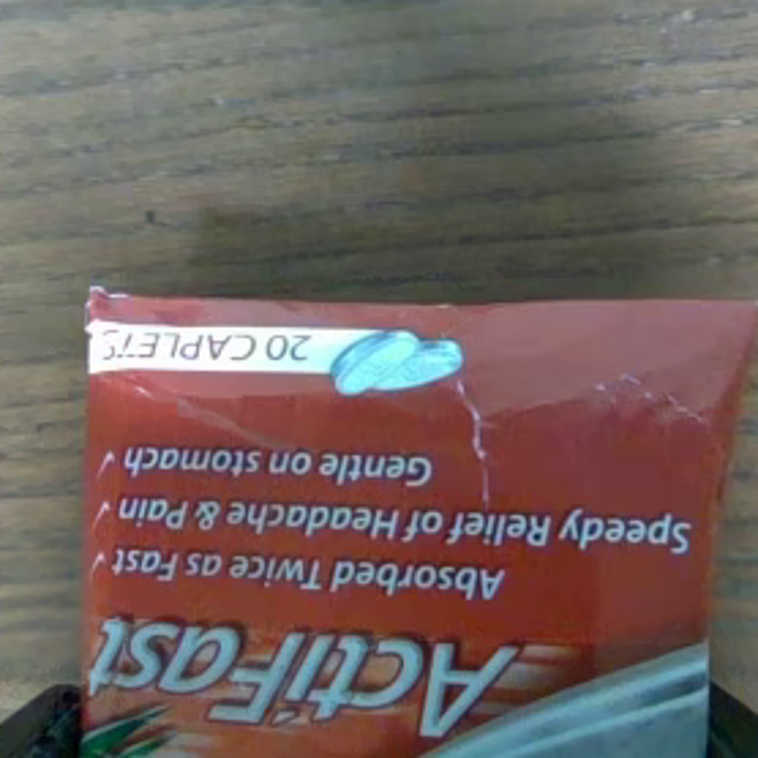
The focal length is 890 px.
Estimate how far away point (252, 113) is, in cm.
13.5
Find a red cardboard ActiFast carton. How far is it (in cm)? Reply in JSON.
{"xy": [402, 483], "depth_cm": 7.5}
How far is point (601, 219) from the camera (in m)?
0.126
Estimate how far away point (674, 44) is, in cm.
12.8
